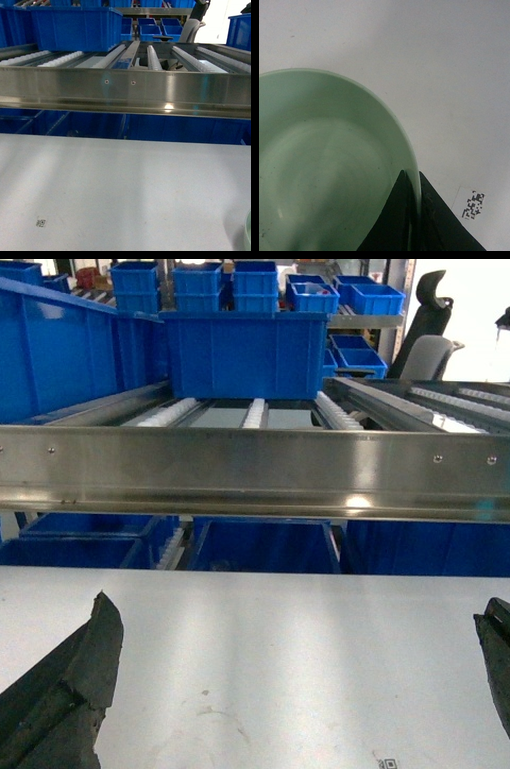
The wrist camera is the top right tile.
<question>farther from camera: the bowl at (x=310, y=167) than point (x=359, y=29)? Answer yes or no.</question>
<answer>No</answer>
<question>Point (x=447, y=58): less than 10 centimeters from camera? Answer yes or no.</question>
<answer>No</answer>
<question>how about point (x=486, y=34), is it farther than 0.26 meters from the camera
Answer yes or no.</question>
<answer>No</answer>
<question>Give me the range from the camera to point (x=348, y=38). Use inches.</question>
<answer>About 6.5 inches</answer>
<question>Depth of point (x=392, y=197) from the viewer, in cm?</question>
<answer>About 7.7 centimeters</answer>
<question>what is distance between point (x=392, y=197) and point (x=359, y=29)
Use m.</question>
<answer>About 0.139 meters</answer>
